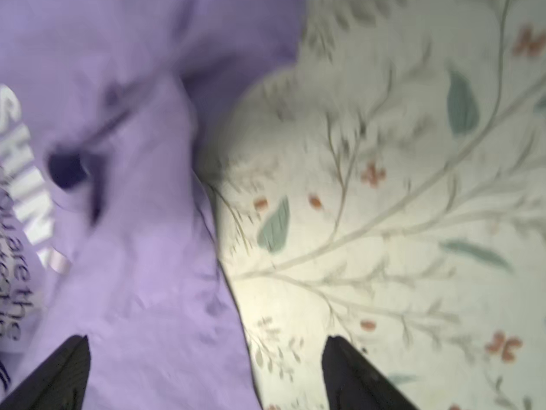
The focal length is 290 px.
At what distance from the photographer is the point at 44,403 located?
2.45 inches

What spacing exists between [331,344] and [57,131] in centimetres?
20.8

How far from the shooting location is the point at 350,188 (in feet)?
0.58

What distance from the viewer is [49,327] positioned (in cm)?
16.5

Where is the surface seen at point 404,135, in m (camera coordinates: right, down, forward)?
(0.066, -0.035, 0.172)

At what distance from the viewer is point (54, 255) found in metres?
0.17

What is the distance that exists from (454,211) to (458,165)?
0.073 ft

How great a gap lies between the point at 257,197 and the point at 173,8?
0.12 metres

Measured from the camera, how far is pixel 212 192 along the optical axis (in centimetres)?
18.0

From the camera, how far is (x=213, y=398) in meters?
0.20

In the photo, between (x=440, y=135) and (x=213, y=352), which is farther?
(x=213, y=352)

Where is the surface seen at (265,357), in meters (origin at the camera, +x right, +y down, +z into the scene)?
(-0.007, 0.089, 0.192)

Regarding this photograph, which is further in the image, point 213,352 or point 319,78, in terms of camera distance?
point 213,352

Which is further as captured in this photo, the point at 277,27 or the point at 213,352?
the point at 213,352

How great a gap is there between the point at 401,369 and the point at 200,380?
12.0cm

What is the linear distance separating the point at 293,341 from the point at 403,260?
7.6 centimetres

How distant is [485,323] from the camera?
0.18 m

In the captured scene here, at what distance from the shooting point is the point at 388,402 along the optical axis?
7.5 cm

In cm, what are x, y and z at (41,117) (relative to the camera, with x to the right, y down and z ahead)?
(-16.7, -5.9, 17.8)

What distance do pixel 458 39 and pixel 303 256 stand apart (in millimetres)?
130

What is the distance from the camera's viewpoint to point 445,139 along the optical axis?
6.75 inches
